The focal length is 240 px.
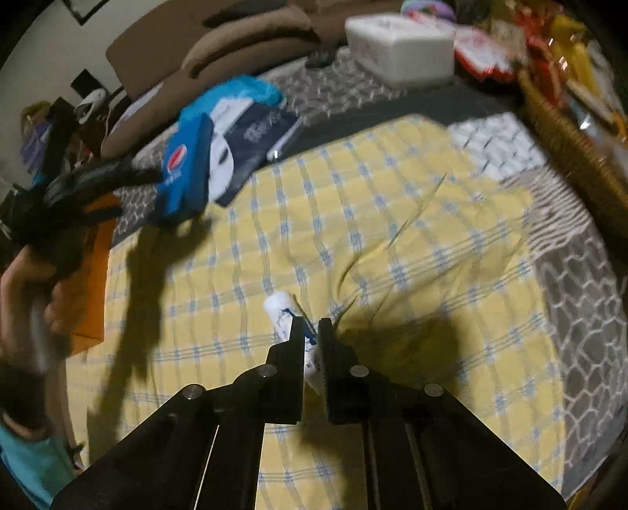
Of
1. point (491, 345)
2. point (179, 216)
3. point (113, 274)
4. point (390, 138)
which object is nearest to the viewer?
point (491, 345)

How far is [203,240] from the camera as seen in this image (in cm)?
25.1

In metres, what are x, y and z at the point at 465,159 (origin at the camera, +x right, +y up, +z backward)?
(0.159, 0.103, -0.193)

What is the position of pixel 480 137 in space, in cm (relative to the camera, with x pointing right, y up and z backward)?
(20.2, 14.5, -20.3)

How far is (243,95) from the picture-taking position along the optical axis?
31.9cm

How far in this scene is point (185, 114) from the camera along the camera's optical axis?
377 millimetres

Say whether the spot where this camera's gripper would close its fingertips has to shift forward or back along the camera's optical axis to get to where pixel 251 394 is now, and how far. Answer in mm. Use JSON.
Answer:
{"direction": "back", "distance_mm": 61}

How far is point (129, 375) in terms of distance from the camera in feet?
0.694

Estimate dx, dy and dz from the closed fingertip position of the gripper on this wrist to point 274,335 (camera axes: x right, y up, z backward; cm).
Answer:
(-2.8, -2.4, -5.9)

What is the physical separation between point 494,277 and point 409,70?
281 mm

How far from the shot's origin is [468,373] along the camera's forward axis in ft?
0.419

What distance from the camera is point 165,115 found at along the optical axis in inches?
28.73

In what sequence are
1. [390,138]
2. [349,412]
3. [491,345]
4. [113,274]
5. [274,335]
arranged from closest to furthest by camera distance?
1. [349,412]
2. [491,345]
3. [274,335]
4. [390,138]
5. [113,274]

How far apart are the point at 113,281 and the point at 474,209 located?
1.532ft

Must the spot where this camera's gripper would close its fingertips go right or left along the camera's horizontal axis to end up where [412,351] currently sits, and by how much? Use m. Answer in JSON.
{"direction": "right", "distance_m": 0.071}

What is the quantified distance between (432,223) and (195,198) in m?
0.247

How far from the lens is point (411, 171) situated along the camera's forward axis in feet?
0.672

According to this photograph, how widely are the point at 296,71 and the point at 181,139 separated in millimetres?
275

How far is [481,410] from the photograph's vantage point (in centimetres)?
11.5

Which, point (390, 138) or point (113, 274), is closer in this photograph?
point (390, 138)

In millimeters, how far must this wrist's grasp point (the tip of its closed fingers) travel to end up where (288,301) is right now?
63

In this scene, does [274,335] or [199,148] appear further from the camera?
[199,148]

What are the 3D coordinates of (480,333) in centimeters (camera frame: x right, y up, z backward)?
(12.2, -5.2, -13.5)

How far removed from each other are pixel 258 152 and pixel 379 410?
287mm

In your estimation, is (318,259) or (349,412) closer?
(349,412)

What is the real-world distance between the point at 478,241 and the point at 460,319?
0.063 m

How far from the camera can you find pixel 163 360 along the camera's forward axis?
208 mm
